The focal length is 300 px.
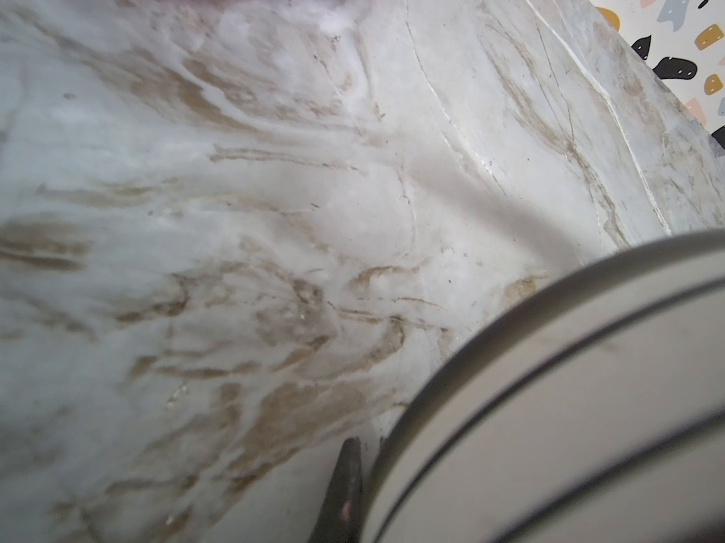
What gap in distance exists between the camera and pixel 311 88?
0.426 ft

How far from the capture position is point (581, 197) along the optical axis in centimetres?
19.8

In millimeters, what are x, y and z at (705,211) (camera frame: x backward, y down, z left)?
(-294, -57, -344)

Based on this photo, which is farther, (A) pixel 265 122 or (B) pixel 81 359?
(A) pixel 265 122

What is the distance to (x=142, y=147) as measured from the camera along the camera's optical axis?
97 millimetres

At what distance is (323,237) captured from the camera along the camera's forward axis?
11.4cm

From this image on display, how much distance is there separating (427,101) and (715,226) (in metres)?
0.355

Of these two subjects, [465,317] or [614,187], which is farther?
[614,187]

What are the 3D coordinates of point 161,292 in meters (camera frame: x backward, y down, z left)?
(-0.089, 0.006, 0.057)

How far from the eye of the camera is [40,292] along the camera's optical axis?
0.079 m

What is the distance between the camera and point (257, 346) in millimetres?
95

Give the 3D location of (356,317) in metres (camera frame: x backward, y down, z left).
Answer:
(-0.111, 0.016, 0.002)

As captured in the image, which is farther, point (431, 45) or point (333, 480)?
point (431, 45)

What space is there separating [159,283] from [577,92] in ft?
0.981

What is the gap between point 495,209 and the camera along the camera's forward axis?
15.9 cm

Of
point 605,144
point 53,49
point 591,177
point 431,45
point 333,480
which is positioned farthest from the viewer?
point 605,144

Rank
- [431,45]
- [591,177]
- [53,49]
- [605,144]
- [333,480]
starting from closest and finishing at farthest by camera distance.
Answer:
[333,480] < [53,49] < [431,45] < [591,177] < [605,144]

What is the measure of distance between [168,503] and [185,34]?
13.8cm

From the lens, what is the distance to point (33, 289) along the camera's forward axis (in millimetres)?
78

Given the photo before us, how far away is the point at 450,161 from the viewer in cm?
15.4

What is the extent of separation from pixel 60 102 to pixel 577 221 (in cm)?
24.3

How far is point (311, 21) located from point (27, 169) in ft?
0.378

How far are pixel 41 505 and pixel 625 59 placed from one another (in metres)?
0.474
